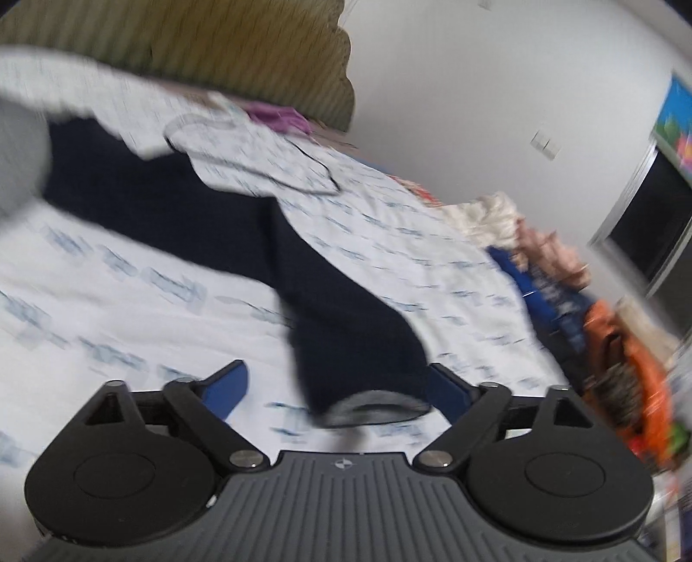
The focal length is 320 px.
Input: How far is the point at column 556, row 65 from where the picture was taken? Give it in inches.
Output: 53.5 inches.
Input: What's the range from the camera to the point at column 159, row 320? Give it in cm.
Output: 14.5 centimeters.
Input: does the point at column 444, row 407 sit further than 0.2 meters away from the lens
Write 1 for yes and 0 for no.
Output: 0
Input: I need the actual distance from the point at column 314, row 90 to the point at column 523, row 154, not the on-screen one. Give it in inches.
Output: 51.1 inches.
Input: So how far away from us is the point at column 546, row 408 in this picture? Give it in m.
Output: 0.070 meters.
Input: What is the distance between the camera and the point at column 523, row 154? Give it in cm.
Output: 161.3 centimeters.
